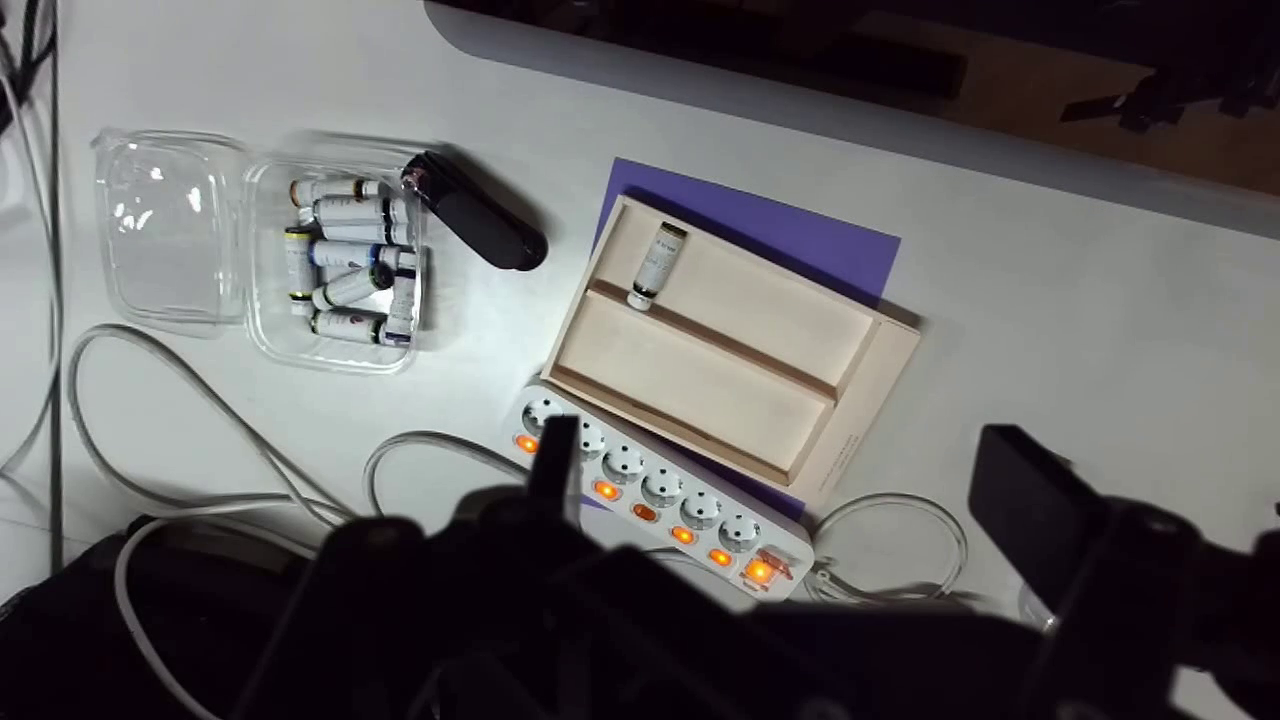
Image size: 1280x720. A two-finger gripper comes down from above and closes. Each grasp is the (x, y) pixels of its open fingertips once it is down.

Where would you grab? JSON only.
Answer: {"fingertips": [[440, 236], [495, 173]]}

